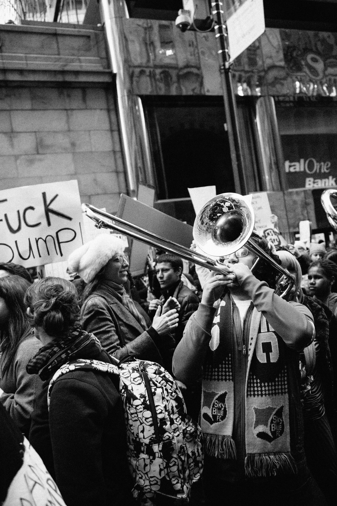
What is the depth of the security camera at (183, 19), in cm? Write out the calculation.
Opposite edges: (183, 9), (183, 32)
Actual size ≈ 34.5 cm
Size in pixels = 32 − 9 = 23 px
Focal length ≈ 480 px
Depth = focal length × actual size / size in pixels = 480 × 34.5 / 23 = 720.0 cm
